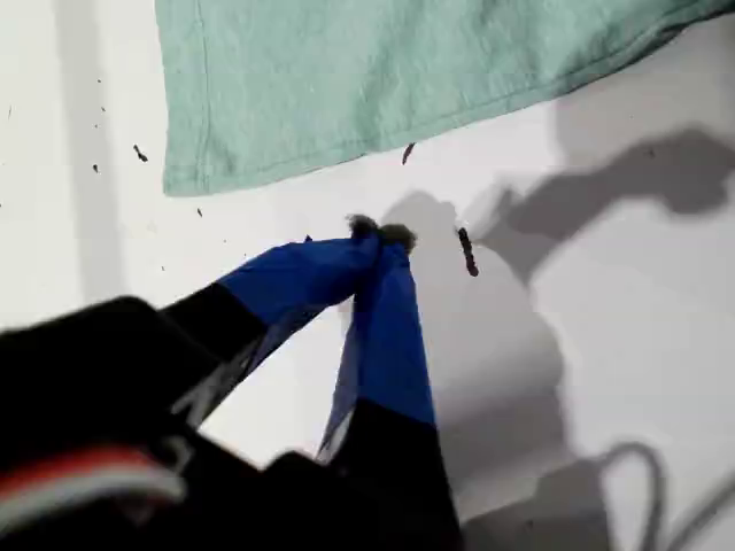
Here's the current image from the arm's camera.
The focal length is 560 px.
**Question:** What's the distance from my viewpoint to point <570, 444>? Answer in cm. No need to be exact.
**Answer:** 17 cm or so.

**Question:** Of point <538, 416> and point <639, 59>, which is a longer way from the camera?
**Answer:** Point <538, 416> is more distant.

**Question:** Tell me the distance from the viewpoint to the point seen at <379, 82>. Answer in cm. No need to be exact.
**Answer:** Looks like 18 cm.

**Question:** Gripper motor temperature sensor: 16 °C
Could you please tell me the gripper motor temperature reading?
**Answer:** 16 °C

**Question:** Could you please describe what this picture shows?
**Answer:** A gripper with blue-wrapped fingertips is pinched together over a white surface scattered with small dark bits, with a light green cloth lying nearby.

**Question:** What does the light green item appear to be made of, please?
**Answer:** It appears to be made of woven or knitted fabric.

**Question:** Tell me the distance from the viewpoint to point <466, 471>. Answer in cm. No need to be exact.
**Answer:** Its depth is about 18 cm.

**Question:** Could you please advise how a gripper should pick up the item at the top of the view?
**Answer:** Pinch an edge or a fold of it gently and lift it slowly.

